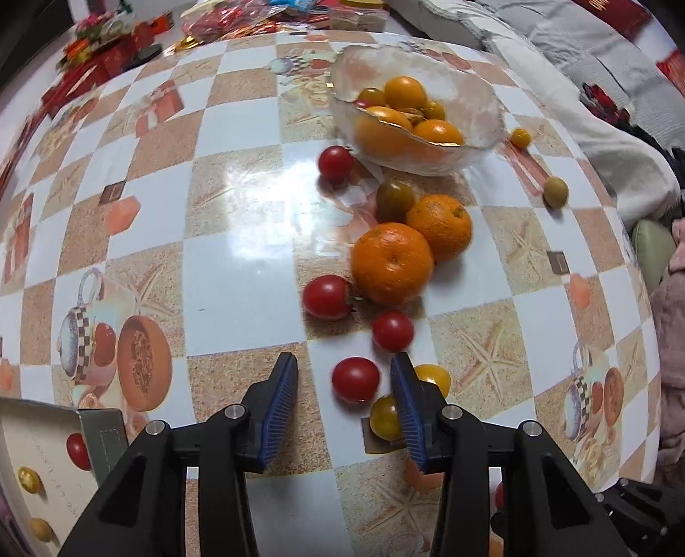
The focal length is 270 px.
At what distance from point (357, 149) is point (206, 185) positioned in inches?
3.88

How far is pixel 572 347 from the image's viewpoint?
0.467 ft

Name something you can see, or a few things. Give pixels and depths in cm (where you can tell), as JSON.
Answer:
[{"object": "shallow tray", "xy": [34, 435]}, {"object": "glossy checkered tabletop", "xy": [235, 217], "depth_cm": 14.8}, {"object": "greenish tomato", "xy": [394, 198], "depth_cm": 14.2}, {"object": "glass bowl", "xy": [479, 97]}]

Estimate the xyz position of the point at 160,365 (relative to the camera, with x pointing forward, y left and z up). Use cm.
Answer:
(11.5, 9.5, -4.4)

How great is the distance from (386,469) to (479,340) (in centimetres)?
8.6

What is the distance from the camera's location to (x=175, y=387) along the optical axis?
0.371ft

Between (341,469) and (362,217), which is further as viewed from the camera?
(362,217)

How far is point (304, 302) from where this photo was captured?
0.404 feet

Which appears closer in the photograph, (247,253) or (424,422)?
(424,422)

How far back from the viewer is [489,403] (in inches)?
4.96

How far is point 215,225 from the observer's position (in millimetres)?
145

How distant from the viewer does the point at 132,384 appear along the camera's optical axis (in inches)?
4.31

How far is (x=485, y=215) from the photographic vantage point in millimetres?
168

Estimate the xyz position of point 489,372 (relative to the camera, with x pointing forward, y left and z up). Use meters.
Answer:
(0.132, -0.083, -0.052)

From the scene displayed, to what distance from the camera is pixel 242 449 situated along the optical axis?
0.06m

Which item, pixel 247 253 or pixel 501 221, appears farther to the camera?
pixel 501 221

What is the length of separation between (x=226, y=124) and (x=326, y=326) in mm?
171

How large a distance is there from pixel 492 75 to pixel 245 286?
400mm
